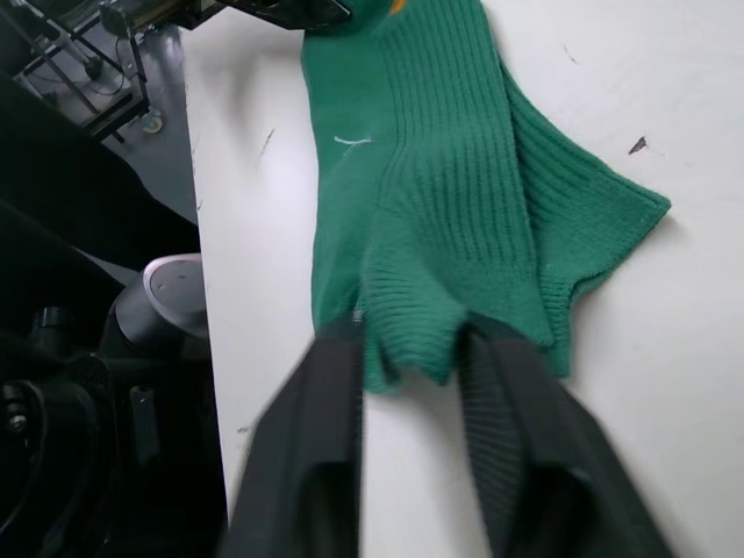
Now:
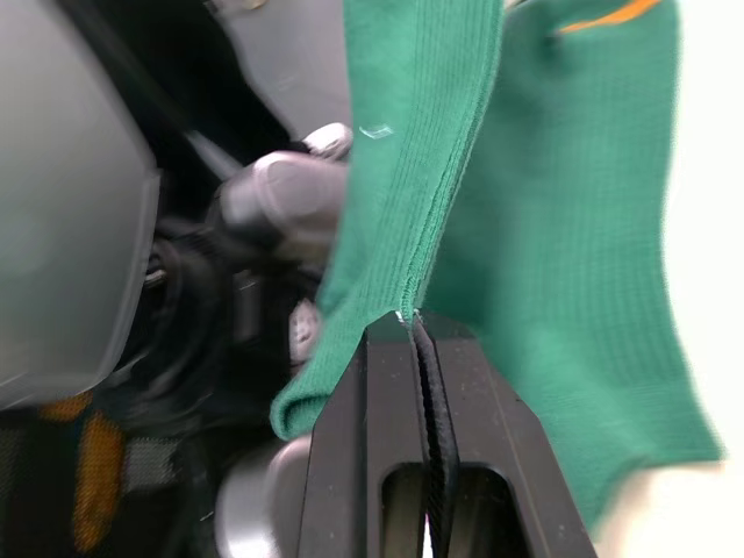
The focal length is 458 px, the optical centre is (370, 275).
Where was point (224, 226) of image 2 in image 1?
[123, 341]
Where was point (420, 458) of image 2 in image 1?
on the gripper
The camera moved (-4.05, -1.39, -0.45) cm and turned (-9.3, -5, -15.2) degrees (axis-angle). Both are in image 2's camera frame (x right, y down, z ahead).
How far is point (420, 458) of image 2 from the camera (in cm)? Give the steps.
Match in image 1: it moves with the camera, so can't triangulate
Depth ~ 5.8 cm
